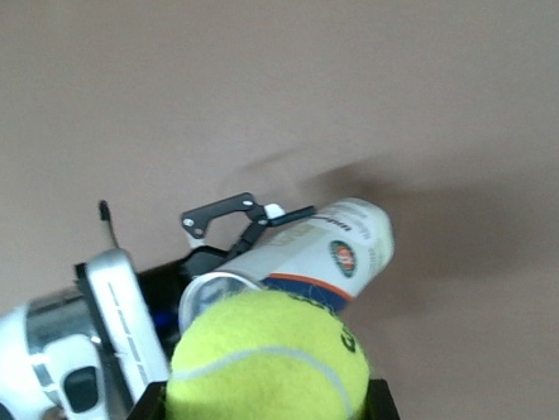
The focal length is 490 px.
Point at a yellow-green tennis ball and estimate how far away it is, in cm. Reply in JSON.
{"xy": [267, 385], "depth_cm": 12.8}
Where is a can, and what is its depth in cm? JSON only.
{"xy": [329, 254], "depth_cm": 33.1}
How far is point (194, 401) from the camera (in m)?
0.130
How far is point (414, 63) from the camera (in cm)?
39.5
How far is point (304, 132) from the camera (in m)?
0.455
